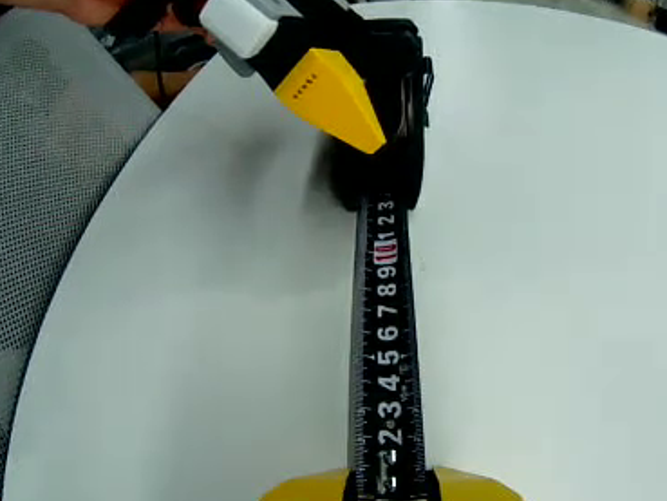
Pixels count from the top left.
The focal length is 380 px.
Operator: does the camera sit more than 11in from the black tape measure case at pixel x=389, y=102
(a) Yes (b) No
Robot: b
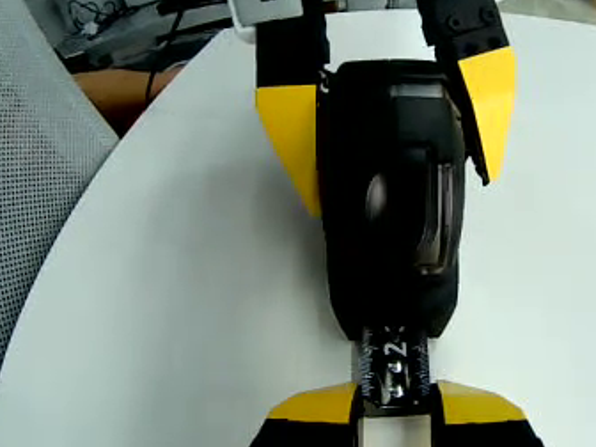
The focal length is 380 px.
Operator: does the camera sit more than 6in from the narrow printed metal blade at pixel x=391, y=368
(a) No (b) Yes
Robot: a
